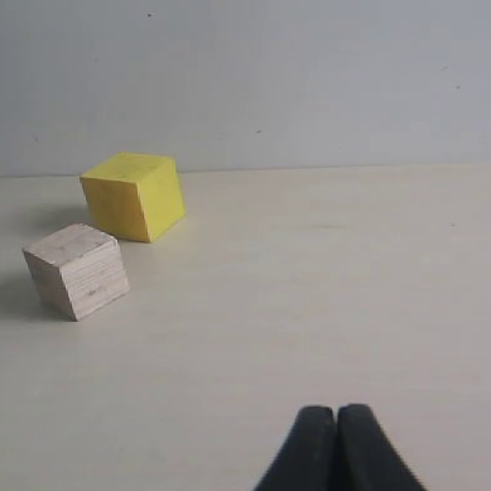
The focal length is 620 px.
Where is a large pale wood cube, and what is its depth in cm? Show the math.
Position in the image: (75, 265)
Endpoints: (38, 290), (119, 249)
Size in the image = sqrt((119 - 38)**2 + (290 - 249)**2) = 91 px
Physical size ~ 7.0 cm
Distance = focal length * physical size / size in the image = 620 * 7.0 / 91 = 47.7 cm
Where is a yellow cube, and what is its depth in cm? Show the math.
Position in the image: (131, 192)
Endpoints: (88, 207), (180, 187)
Size in the image = sqrt((180 - 88)**2 + (207 - 187)**2) = 94 px
Physical size ~ 8.4 cm
Distance = focal length * physical size / size in the image = 620 * 8.4 / 94 = 55.4 cm
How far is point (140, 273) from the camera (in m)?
0.527
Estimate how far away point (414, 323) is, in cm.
44.6
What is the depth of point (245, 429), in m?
0.370
